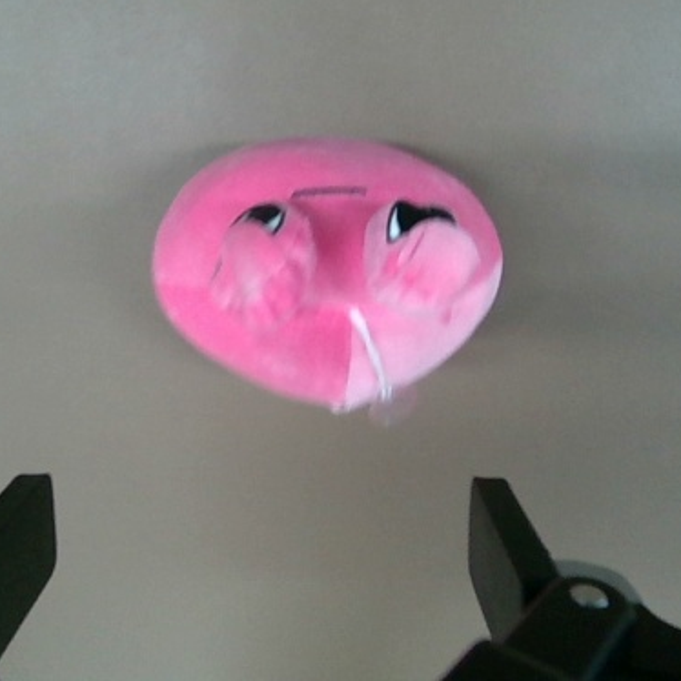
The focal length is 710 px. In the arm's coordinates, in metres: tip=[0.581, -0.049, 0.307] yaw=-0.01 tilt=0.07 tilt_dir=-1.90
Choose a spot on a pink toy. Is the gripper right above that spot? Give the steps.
Pink toy: pixel (326, 266)
Spot straight below the gripper: (292, 329)
Gap right in the picture ~ 0.017 m
Gap up in the picture ~ 0.032 m
Picture right, in the arm's axes = (cos(yaw), sin(yaw)) = (cos(-0.01), sin(-0.01)) = (1.000, -0.010)
Picture up, in the arm's axes = (-sin(yaw), cos(yaw)) = (0.010, 1.000)
Move = gap right * picture right + gap up * picture up = 0.017 * (1.000, -0.010) + 0.032 * (0.010, 1.000) = (0.017, 0.032) m
Target = tip + move = (0.581, -0.049) + (0.017, 0.032) = (0.598, -0.017) m
Length of the move = sqrt(0.017**2 + 0.032**2) = 0.036 m
Lined up (within 0.02 m)? 0.036 >= 0.02, so no
